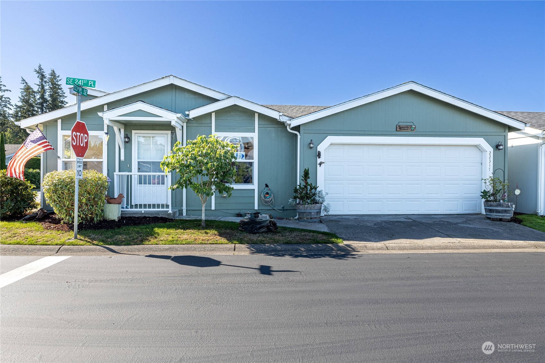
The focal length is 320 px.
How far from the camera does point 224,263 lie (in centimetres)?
566

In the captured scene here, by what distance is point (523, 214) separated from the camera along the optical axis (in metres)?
10.4

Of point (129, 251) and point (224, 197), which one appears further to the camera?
point (224, 197)

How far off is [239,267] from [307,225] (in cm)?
350

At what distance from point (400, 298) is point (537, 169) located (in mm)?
9593

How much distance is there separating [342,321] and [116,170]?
8651 mm

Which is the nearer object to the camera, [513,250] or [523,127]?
[513,250]

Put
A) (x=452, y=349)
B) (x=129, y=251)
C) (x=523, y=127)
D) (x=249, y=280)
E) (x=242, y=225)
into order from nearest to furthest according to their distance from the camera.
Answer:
(x=452, y=349), (x=249, y=280), (x=129, y=251), (x=242, y=225), (x=523, y=127)

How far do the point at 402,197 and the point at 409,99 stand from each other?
311 centimetres

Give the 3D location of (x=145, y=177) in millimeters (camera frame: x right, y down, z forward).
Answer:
(-4005, -132, 10133)

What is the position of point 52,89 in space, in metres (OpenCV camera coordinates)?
(-31.36, -13.14, 45.75)

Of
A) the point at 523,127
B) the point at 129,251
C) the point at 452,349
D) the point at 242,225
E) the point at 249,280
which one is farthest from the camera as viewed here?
the point at 523,127

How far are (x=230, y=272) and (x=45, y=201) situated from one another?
7862mm

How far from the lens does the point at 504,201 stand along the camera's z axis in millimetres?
9695

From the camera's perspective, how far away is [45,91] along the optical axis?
4553 centimetres

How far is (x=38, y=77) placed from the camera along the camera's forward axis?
45.6m

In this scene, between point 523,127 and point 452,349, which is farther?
point 523,127

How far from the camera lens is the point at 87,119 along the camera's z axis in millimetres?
10047

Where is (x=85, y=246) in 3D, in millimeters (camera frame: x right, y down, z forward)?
(-3843, 1336, 6609)

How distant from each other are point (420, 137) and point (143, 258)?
872 centimetres

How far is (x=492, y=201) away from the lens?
31.2 feet

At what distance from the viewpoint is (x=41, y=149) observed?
8.91 meters

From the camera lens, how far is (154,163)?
1019cm
